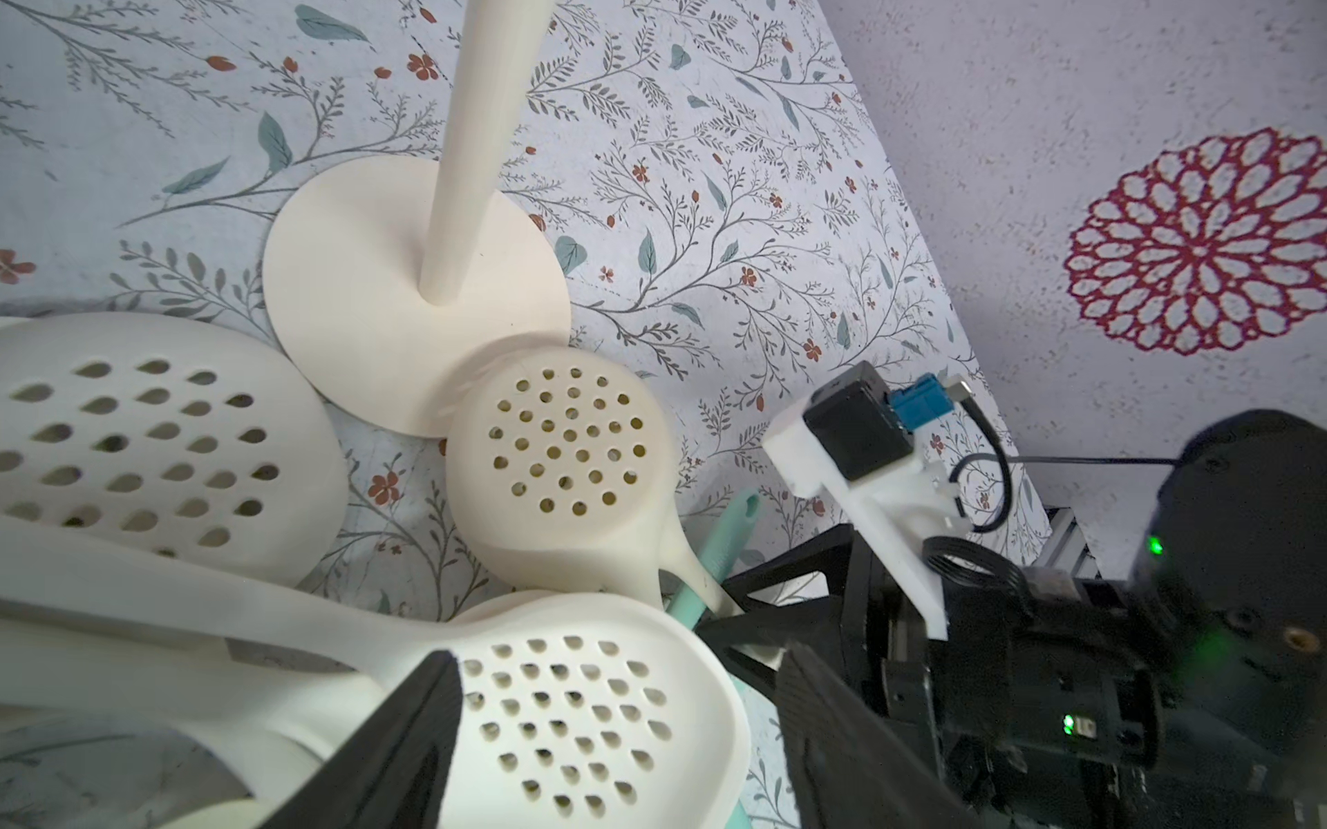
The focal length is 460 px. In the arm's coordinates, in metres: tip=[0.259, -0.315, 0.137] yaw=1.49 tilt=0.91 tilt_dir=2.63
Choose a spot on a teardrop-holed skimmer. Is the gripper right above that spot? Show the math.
Teardrop-holed skimmer: at (558, 755)
Going straight down, the gripper lands at: (522, 635)
Gap right in the picture ≈ 0.019 m
Gap up in the picture ≈ -0.040 m
Picture right, in the arm's axes = (cos(yaw), sin(yaw)) = (cos(1.49), sin(1.49)) = (0.081, 0.997)
Picture up, in the arm's axes = (-sin(yaw), cos(yaw)) = (-0.997, 0.081)
Move = gap right * picture right + gap up * picture up = 0.019 * (0.081, 0.997) + (-0.040) * (-0.997, 0.081) = (0.041, 0.016) m
Target = tip + move = (0.259, -0.315) + (0.041, 0.016) = (0.300, -0.299) m
Distance to move = sqrt(0.041^2 + 0.016^2) = 0.044 m
Lined up (within 0.02 m)? 0.044 >= 0.02, so no
